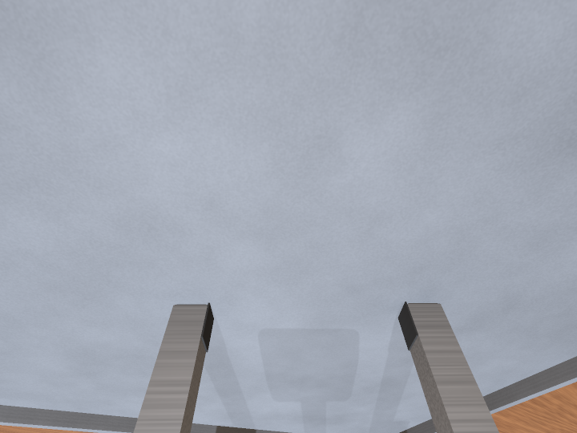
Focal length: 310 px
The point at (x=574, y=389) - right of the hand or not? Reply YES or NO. YES
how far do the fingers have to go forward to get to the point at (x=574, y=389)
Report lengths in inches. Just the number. 0.4
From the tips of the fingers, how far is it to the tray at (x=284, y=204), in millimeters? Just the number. 55
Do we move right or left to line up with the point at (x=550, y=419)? right
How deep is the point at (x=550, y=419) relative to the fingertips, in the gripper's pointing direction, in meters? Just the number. 0.012
